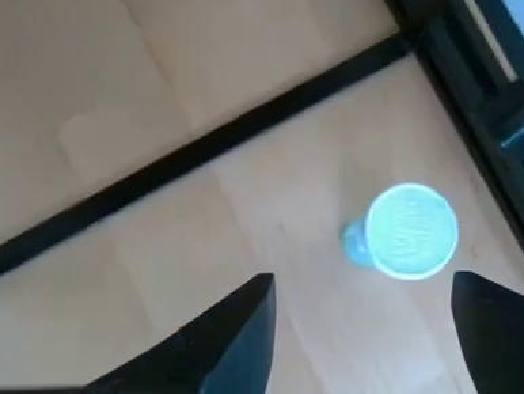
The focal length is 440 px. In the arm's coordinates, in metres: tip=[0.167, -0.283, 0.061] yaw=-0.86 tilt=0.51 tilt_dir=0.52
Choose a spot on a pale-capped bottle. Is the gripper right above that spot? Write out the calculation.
Pale-capped bottle: pixel (407, 233)
Spot straight below the gripper: (331, 292)
Offset right in the picture ~ 0.013 m
Offset up in the picture ~ 0.018 m
Picture right, in the arm's axes = (cos(yaw), sin(yaw)) = (cos(-0.86), sin(-0.86)) = (0.652, -0.758)
Picture up, in the arm's axes = (-sin(yaw), cos(yaw)) = (0.758, 0.652)
Move = offset right * picture right + offset up * picture up = 0.013 * (0.652, -0.758) + 0.018 * (0.758, 0.652) = (0.022, 0.002) m
New position = tip + move = (0.167, -0.283) + (0.022, 0.002) = (0.189, -0.281) m
Length of the move = sqrt(0.022**2 + 0.002**2) = 0.022 m
Lined up (within 0.02 m)? 0.022 >= 0.02, so no
